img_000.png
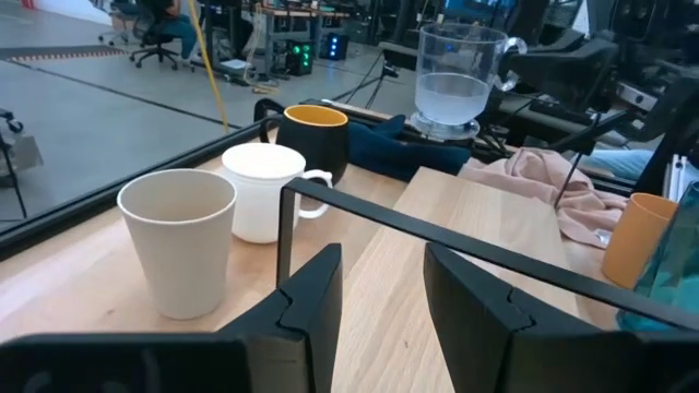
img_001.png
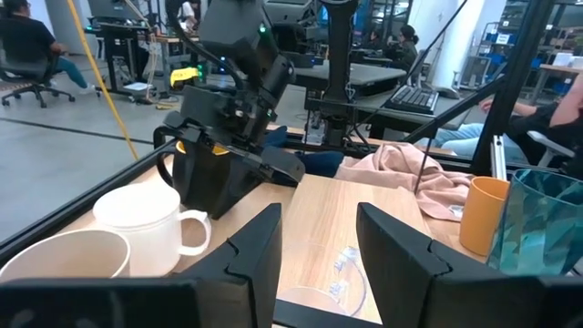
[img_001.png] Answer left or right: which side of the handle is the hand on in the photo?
Right
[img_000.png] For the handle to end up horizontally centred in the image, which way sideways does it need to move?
Left
